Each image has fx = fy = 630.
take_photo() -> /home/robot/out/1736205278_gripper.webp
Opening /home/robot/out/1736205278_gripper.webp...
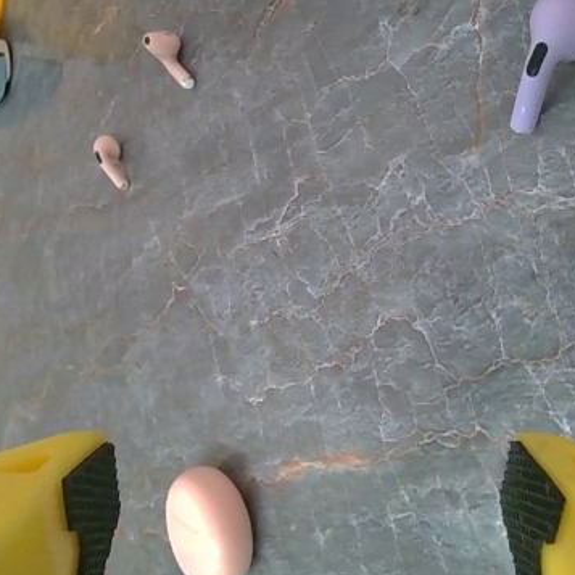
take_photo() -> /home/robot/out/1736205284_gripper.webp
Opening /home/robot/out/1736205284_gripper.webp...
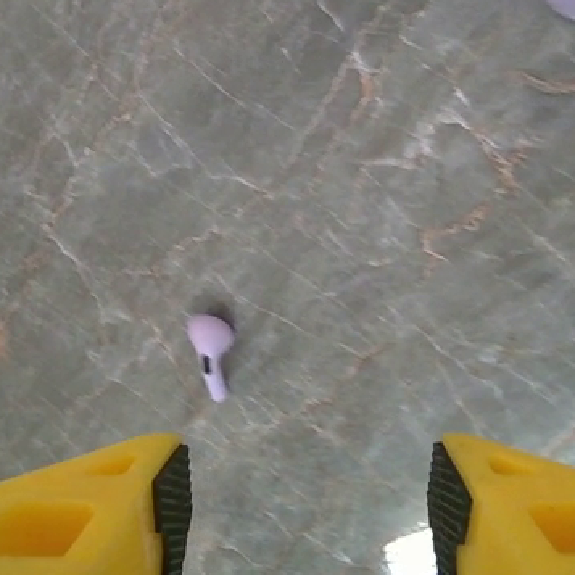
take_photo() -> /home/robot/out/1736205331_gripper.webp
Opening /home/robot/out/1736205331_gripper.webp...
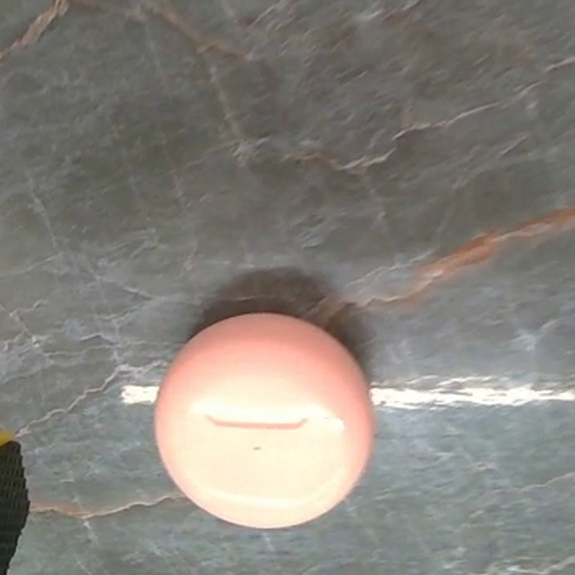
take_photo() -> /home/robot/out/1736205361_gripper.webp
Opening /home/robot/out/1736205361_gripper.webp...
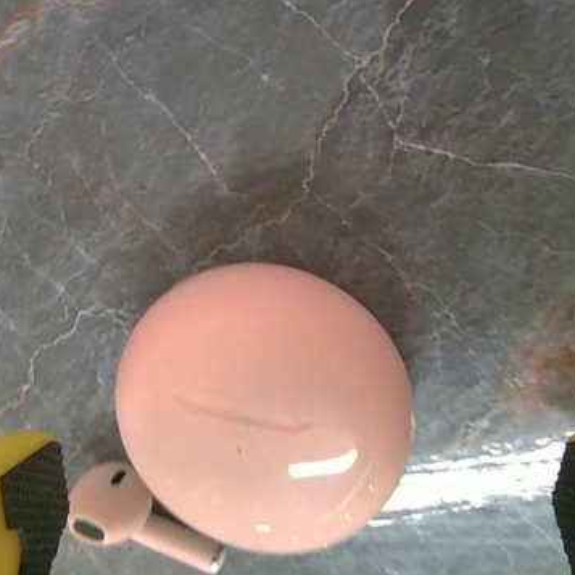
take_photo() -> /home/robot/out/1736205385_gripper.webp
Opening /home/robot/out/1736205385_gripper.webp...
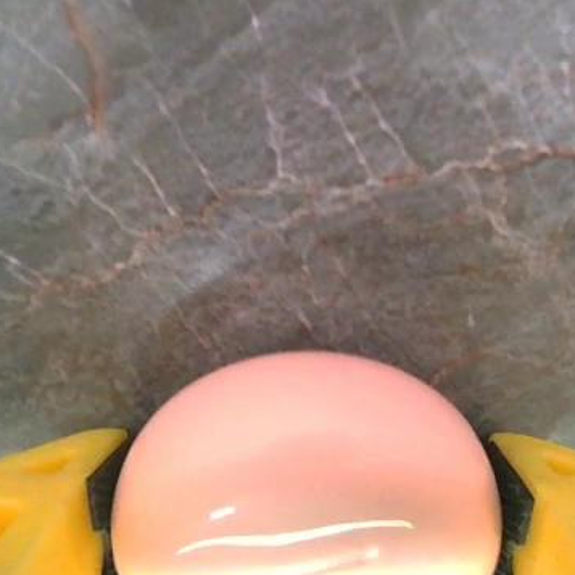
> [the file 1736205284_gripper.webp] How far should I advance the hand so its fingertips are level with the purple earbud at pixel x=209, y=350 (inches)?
roughly 4.0 inches
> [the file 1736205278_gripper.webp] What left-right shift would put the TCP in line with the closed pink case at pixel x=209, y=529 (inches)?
left: 1.5 inches
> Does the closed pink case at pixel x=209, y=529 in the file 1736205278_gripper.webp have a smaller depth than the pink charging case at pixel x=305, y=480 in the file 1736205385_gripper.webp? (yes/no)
no
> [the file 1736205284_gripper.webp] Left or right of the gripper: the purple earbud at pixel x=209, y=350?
left
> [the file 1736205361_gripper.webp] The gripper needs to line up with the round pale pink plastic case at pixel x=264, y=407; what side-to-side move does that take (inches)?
left: 0.3 inches
